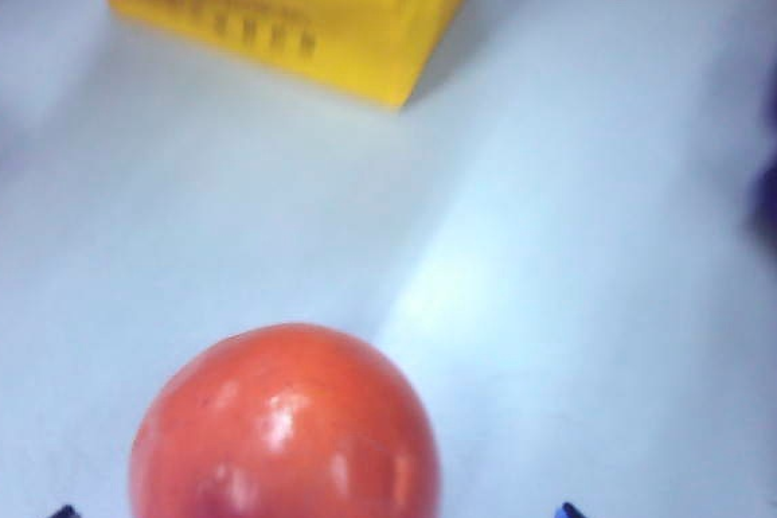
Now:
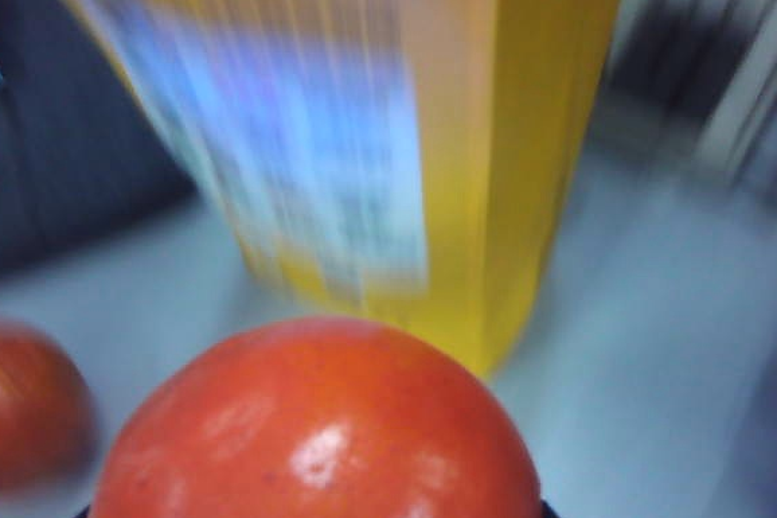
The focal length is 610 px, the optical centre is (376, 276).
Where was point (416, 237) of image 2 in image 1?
out of view
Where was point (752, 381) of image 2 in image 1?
[693, 82]
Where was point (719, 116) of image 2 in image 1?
out of view
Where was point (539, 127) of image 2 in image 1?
out of view
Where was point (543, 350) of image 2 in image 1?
[465, 71]
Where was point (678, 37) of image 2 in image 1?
out of view
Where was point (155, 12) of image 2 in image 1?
out of view
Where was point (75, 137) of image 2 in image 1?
out of view
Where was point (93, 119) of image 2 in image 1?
out of view
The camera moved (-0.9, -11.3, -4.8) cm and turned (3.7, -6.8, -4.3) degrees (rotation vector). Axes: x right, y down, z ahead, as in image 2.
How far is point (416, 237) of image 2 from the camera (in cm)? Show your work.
Same point in image 1: out of view, so can't triangulate
Depth by eye ≈ 19.5 cm
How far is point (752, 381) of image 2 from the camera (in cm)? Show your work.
Same point in image 1: (693, 82)
Lens distortion: small
Without the rotation = (693, 82) rotated by (-3.7, 6.8, 4.3) degrees = (798, 140)
Shift in y = 140 − 381 = -241 px
Pixels from centre = 140 − 276 = -136 px
Depth = (focal length × move down − pixels from centre × move ahead) ÷ shift = (610 × (-11.3) − (-136) × (-4.8)) ÷ (-241) = (-6893 − 652.8) ÷ (-241) = -7545.8 ÷ (-241) = 31.3 cm
